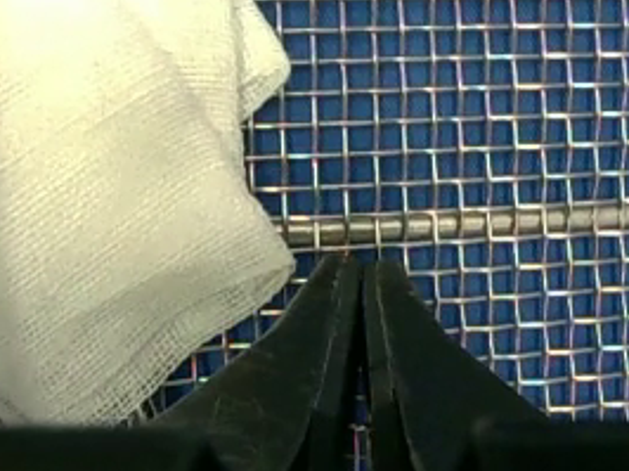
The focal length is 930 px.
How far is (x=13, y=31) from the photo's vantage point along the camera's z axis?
12.2cm

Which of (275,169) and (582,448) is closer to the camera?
(582,448)

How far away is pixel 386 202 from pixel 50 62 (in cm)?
6.2

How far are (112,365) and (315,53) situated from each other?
0.059m

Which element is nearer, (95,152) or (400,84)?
(95,152)

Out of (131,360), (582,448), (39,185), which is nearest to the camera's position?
(582,448)

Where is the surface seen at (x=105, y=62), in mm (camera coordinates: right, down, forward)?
(-29, -24, 128)

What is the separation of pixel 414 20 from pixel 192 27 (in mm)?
39

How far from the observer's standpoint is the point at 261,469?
0.222ft

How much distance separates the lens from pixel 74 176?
0.430ft

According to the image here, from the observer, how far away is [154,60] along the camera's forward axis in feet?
0.433

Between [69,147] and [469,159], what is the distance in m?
0.067

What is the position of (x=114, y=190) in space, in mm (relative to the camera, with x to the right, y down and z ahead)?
(-29, -7, 135)

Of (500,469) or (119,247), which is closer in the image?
(500,469)

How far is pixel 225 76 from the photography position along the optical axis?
0.139m

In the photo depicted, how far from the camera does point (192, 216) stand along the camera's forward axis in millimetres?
143

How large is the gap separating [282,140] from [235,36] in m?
0.021

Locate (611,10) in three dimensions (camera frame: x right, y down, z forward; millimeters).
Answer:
(52, -39, 157)

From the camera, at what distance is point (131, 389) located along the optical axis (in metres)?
0.154

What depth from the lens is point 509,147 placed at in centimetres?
15.9

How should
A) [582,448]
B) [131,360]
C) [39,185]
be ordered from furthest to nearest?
[131,360] > [39,185] > [582,448]

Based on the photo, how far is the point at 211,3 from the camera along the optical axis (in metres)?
0.136

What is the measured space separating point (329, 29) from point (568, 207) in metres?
0.053
